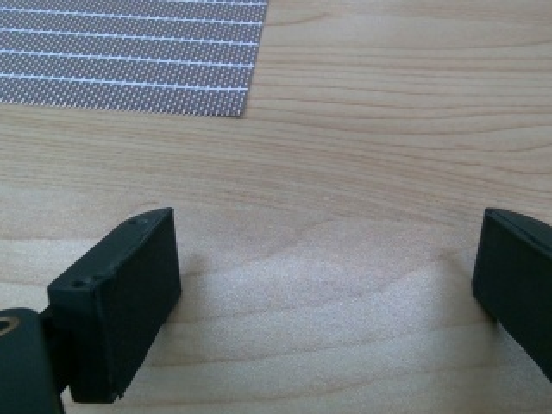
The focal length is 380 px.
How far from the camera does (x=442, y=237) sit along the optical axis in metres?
0.106

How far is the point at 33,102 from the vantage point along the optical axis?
5.47 inches

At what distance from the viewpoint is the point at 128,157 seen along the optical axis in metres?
0.125

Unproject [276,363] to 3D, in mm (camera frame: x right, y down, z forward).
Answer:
(0, 39, 93)

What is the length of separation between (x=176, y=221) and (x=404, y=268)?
67mm

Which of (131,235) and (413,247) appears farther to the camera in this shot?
(413,247)

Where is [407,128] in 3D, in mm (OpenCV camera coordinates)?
(45, -27, 126)

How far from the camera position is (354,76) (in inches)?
5.46

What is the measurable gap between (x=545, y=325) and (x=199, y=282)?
3.14 inches

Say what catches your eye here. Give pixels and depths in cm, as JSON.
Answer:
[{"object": "mat", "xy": [94, 52], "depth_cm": 15.1}]

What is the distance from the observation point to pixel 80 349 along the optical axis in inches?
2.47

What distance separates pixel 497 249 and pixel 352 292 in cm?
3.8

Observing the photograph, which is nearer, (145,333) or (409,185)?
(145,333)

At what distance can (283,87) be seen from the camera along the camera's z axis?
138mm

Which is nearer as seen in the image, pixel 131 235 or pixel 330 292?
pixel 131 235

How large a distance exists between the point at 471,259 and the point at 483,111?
0.058 m

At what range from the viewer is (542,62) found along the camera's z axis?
0.138 meters

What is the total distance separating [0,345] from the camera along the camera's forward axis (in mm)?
58
